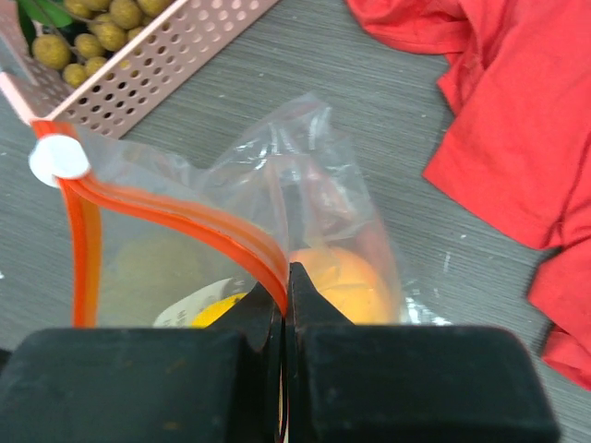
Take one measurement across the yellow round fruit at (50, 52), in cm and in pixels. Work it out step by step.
Physical size ≈ 2.6 cm
Opposite edges: (43, 64), (60, 38)
Size in the image = √((60 − 43)² + (64 − 38)²) = 31 px
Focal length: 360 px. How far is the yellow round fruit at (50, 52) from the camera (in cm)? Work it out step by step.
Depth = focal length × physical size ÷ size in the image = 360 × 2.6 ÷ 31 = 30.2 cm
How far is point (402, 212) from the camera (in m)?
0.30
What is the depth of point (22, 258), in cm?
36.2
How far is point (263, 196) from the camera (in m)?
0.32
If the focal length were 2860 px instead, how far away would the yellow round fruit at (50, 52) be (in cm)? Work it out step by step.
Depth = focal length × physical size ÷ size in the image = 2860 × 2.6 ÷ 31 = 239.9 cm
